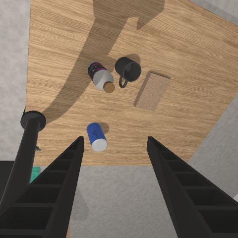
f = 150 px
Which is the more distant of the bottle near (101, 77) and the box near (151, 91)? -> The box
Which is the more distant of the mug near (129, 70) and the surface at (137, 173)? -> The surface at (137, 173)
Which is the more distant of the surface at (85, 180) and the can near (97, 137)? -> The surface at (85, 180)
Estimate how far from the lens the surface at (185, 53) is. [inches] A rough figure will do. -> Approximately 26 inches
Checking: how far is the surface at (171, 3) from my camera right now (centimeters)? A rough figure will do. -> Approximately 54 centimeters
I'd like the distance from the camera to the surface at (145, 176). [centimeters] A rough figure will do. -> Approximately 245 centimeters
